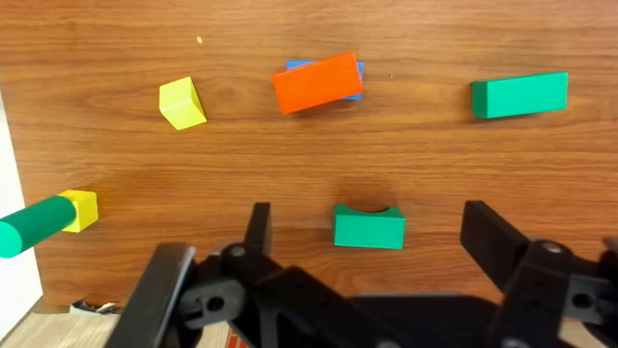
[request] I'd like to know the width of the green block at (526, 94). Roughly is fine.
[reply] The breadth of the green block at (526, 94) is about 3 centimetres.
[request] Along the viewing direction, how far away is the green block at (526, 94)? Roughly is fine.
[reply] In camera coordinates, the green block at (526, 94) has a depth of 28 centimetres.
